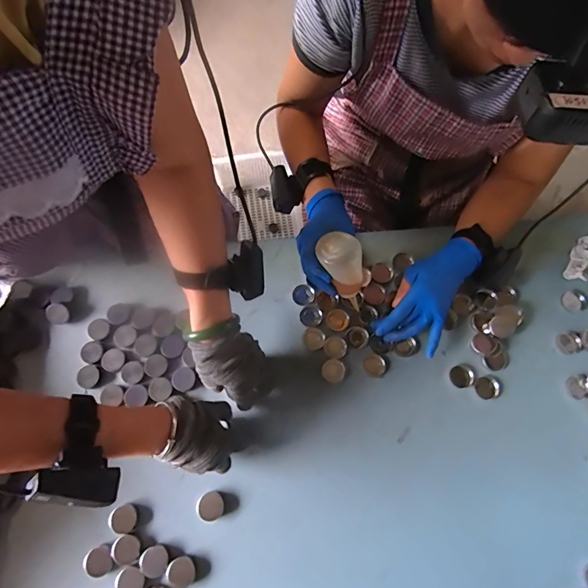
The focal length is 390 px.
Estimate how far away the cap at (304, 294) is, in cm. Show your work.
Edge pixels: (292, 295), (315, 295)
True size ~ 3.6 cm
Size in the image = 315 - 292 = 23 px
Distance = focal length * true size / size in the image = 390 * 3.6 / 23 = 61.0 cm
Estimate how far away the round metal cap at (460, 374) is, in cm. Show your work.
Edge pixels: (448, 375), (476, 375)
True size ~ 4.1 cm
Size in the image = 476 - 448 = 28 px
Distance = focal length * true size / size in the image = 390 * 4.1 / 28 = 57.1 cm
